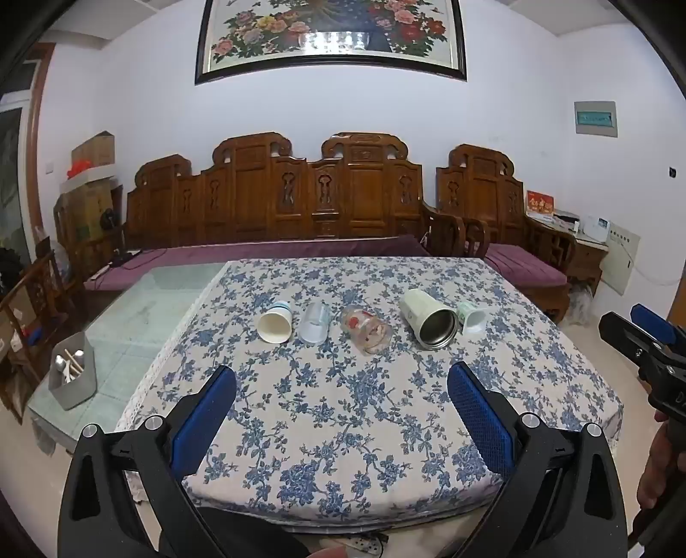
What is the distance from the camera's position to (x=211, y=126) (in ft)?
4.364

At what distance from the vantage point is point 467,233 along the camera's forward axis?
1.179 m

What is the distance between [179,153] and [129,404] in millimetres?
1733

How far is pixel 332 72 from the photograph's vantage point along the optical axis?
48.07 inches

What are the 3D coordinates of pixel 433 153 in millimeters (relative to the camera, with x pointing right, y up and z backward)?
(582, 888, -1459)

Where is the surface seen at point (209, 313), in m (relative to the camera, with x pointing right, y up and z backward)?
(-0.341, -0.055, -0.613)

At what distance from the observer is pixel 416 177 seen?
1.482 meters

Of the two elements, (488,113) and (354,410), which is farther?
(488,113)

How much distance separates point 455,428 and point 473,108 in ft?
6.189

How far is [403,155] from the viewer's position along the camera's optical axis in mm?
1438

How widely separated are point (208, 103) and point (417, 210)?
1572mm

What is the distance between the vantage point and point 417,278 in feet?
2.613

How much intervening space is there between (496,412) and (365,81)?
179.5 cm

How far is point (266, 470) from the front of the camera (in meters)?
0.280

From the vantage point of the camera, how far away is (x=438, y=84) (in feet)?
4.088

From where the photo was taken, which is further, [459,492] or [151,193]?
[151,193]

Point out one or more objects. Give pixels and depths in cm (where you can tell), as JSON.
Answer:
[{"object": "clear plastic cup", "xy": [314, 322]}, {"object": "white paper cup", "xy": [277, 322], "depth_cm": 51.2}, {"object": "steel-lined tumbler", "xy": [429, 318]}, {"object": "small pale green cup", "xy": [472, 318], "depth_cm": 53.4}, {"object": "floral tablecloth", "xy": [343, 429], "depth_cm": 34.5}, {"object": "carved wooden bench", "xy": [275, 201], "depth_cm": 150.0}]

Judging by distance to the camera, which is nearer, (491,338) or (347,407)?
(347,407)
